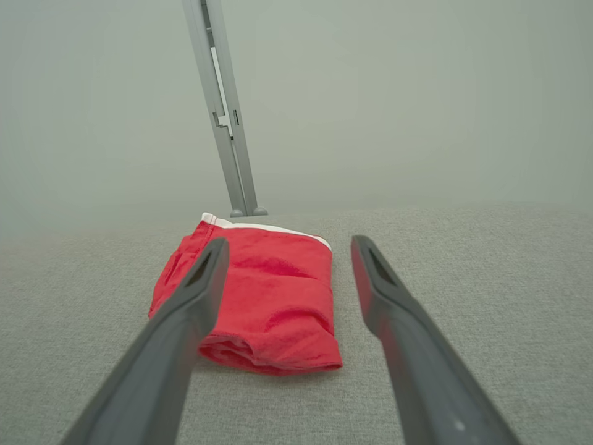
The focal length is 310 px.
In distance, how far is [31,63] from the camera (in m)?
0.686

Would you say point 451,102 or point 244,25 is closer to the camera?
point 244,25

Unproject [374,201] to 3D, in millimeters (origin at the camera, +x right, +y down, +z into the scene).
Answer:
(203, -54, 811)

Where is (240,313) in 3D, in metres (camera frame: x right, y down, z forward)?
(-0.043, 0.070, 0.235)

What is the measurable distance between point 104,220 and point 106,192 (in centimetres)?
9.8

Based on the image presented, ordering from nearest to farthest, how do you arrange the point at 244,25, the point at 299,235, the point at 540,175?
1. the point at 299,235
2. the point at 244,25
3. the point at 540,175

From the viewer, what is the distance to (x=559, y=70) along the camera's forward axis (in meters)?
0.660

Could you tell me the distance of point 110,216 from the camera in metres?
0.871

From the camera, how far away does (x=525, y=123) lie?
0.714 meters

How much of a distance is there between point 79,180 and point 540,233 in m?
1.018

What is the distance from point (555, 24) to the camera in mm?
622

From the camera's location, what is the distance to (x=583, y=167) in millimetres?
752

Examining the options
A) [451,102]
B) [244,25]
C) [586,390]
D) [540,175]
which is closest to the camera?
[586,390]

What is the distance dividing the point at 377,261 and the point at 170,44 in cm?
76.7

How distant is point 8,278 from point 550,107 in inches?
42.23

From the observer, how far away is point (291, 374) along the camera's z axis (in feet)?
0.750

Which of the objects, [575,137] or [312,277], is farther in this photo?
[575,137]

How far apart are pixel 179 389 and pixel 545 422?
0.230m

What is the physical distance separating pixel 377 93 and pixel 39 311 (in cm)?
71.8

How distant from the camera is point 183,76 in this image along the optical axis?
69.6 cm

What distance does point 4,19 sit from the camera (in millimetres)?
641

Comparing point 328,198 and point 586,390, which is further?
point 328,198

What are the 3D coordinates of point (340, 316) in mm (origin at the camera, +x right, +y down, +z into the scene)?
(39, 83, 273)
